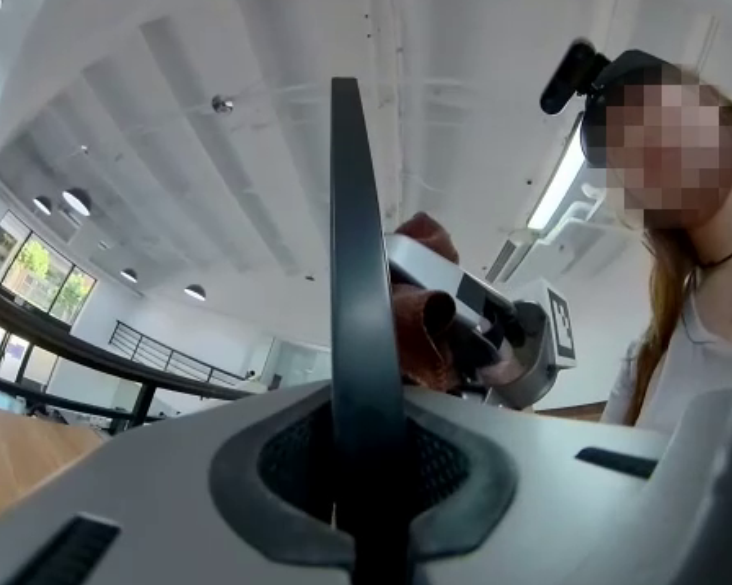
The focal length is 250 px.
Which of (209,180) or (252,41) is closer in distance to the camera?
(252,41)

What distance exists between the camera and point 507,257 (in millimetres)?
2651

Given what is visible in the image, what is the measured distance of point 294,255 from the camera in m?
5.366

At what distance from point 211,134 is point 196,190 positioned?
143.6cm

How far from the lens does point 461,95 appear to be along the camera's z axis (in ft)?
5.887

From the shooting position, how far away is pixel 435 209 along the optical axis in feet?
10.392

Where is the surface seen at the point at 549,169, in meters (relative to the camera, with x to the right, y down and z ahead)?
(2.049, -1.290, 2.177)

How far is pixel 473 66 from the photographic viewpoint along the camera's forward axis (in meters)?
1.526

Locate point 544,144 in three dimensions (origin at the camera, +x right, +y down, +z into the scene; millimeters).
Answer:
(1861, -1447, 1959)

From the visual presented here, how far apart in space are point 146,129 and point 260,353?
584.6 centimetres

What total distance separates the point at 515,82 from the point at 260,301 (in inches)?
267.82

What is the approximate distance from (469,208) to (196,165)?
169.28 inches

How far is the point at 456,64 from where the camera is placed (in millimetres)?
1545

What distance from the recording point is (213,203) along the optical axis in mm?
4044

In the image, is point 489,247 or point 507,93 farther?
point 489,247

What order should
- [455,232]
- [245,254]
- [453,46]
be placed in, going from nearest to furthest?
[453,46] < [455,232] < [245,254]

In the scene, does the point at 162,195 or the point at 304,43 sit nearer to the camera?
the point at 304,43

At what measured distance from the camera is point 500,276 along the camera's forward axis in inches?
118.94

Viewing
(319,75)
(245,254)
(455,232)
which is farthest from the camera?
(245,254)

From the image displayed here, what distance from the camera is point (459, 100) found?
183.8 centimetres

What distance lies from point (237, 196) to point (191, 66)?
2183 millimetres

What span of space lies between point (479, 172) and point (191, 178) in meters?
4.576

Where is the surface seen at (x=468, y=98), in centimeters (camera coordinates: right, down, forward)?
(98.2, -176.3, 180.3)
